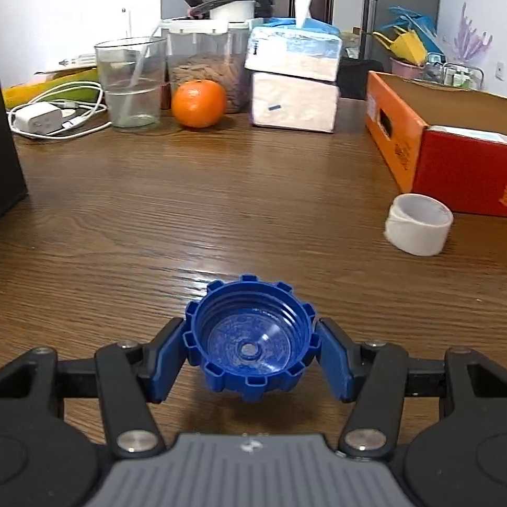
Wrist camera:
(1) If the box near [477, 175] were slid straight up to the top edge of the photo, would it still be in the right half?
Solution: yes
(2) If you cut the photo in half but wanted to keep the part of the box near [477, 175], which half would you keep, right or left?
Solution: right
